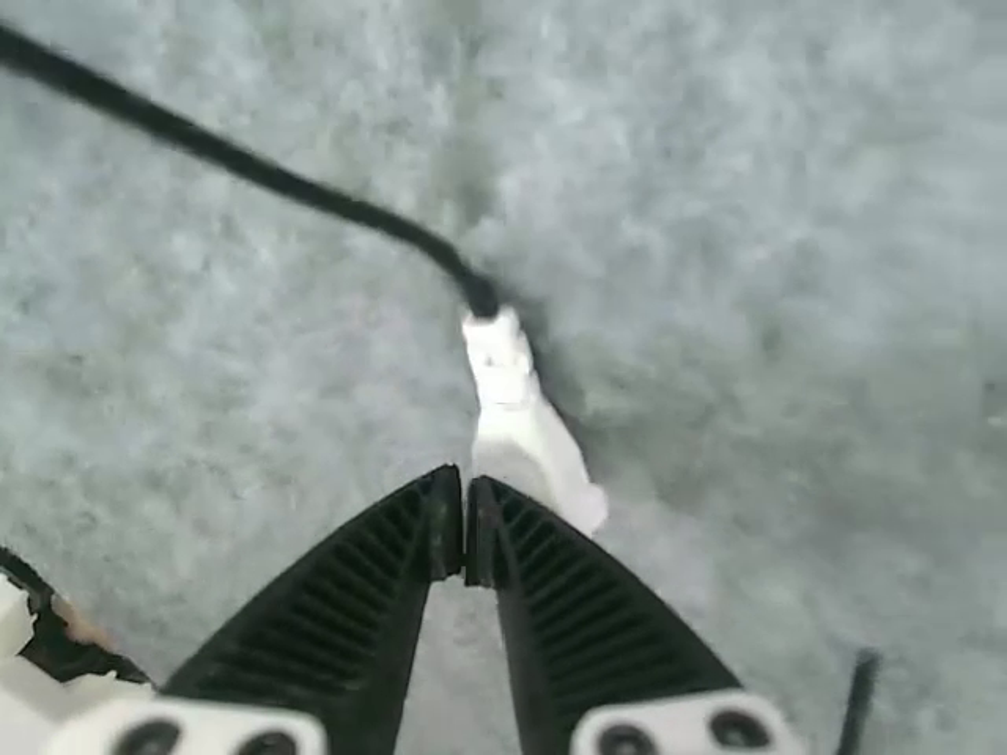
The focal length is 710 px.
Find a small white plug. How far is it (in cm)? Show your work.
Position in the image: (526, 449)
Opposite edges: (473, 454), (556, 412)
Size in the image = √((556 - 473)² + (454 - 412)²) = 93 px
Actual size ≈ 1.6 cm
Distance = focal length × actual size / size in the image = 710 × 1.6 / 93 = 12.2 cm
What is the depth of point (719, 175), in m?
0.09
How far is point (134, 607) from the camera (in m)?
0.20
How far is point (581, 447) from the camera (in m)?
0.12
